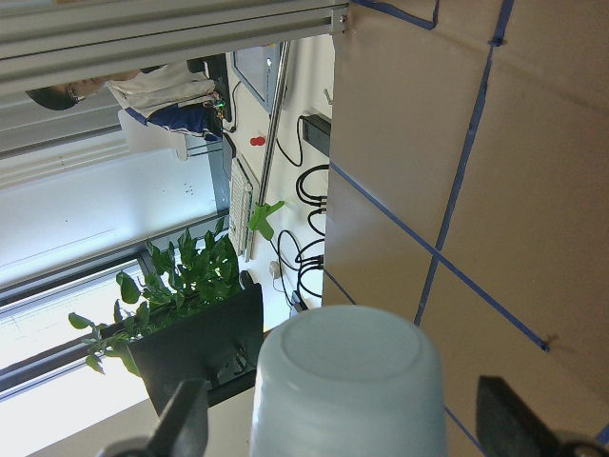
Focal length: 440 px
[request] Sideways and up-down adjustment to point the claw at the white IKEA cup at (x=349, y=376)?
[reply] right by 0.0 in / up by 0.8 in
